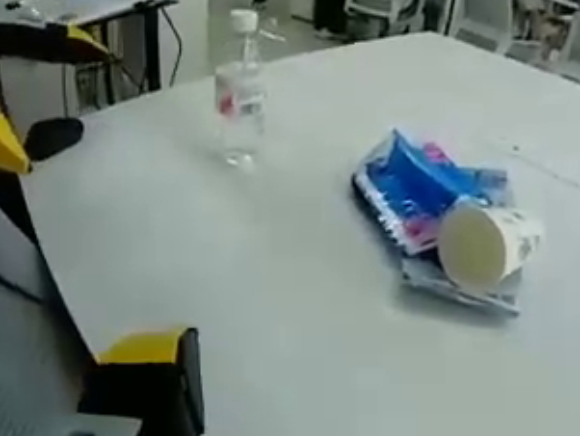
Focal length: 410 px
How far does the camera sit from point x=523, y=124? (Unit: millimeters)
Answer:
622
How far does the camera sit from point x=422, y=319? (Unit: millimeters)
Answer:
318
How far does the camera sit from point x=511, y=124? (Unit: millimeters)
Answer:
620
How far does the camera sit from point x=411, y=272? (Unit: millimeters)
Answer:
336
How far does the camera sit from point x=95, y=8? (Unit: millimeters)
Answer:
607
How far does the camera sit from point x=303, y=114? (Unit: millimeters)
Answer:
611
